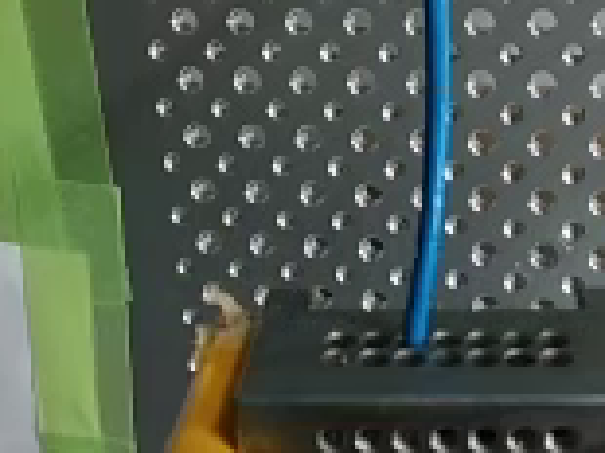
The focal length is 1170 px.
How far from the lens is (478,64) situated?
37.3 centimetres

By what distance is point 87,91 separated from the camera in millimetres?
418

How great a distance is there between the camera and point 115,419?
0.468 metres

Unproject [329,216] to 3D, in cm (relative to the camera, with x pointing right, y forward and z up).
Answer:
(1.0, 40.9, 0.3)

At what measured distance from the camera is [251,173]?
411 mm

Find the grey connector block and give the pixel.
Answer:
[446, 388]

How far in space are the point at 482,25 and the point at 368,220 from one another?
7.9cm

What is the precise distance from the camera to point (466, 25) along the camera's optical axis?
1.212ft

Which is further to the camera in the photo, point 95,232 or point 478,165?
point 95,232

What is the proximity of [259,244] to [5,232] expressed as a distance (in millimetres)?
97

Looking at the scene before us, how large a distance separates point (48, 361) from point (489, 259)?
179mm

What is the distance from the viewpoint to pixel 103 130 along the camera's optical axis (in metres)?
0.422

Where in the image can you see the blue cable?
(435, 44)

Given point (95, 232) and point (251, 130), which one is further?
point (95, 232)

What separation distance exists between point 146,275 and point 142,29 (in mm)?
92

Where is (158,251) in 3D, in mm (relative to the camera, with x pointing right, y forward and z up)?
(-52, 434, -9)

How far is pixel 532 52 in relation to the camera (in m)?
0.367

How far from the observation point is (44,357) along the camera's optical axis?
0.466 m

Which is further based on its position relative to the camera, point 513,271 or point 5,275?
point 5,275
